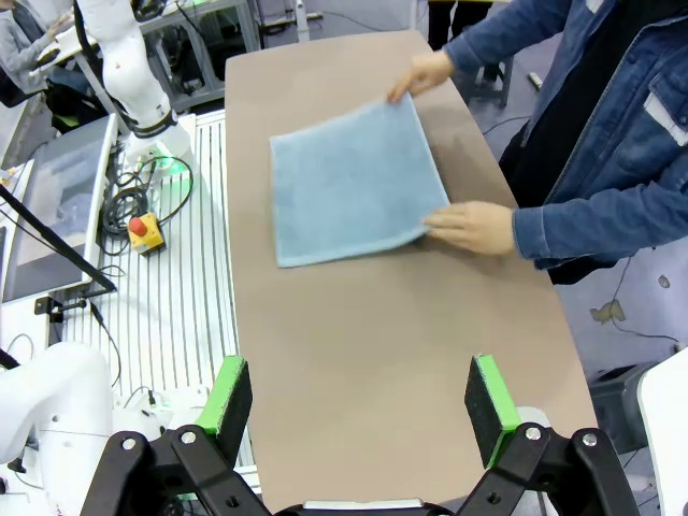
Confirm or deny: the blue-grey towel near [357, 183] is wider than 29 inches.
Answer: No
